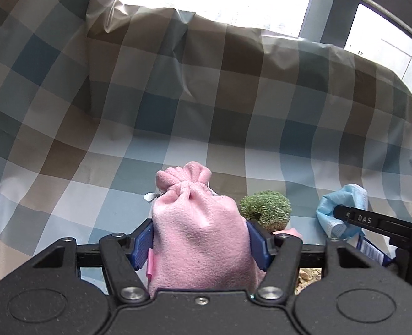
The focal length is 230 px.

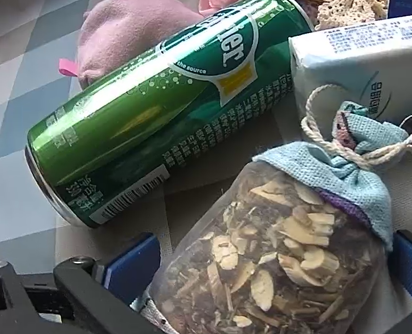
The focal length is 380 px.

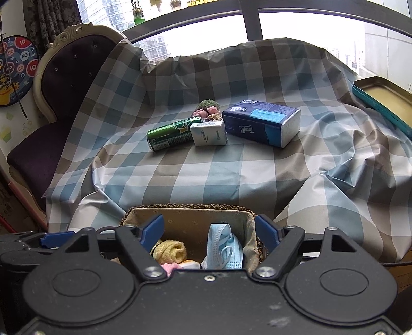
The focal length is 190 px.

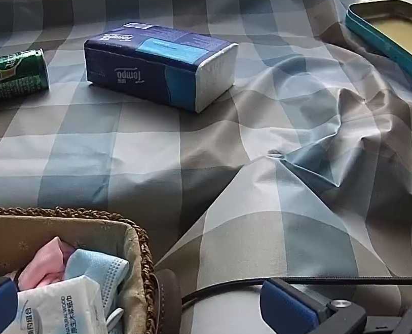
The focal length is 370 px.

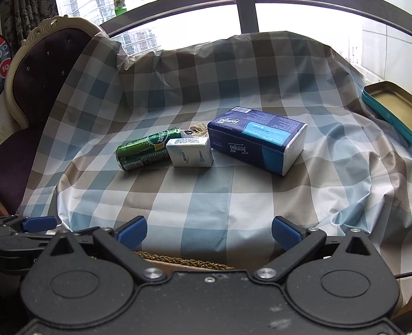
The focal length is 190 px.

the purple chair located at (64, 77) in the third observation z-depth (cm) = 58
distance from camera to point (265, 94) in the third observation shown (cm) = 62
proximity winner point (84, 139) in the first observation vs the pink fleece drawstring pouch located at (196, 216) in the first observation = pink fleece drawstring pouch located at (196, 216) in the first observation
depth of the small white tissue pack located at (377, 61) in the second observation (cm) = 13
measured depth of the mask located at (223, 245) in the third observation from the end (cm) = 24
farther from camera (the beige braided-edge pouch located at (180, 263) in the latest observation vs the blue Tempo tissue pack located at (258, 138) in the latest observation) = blue Tempo tissue pack
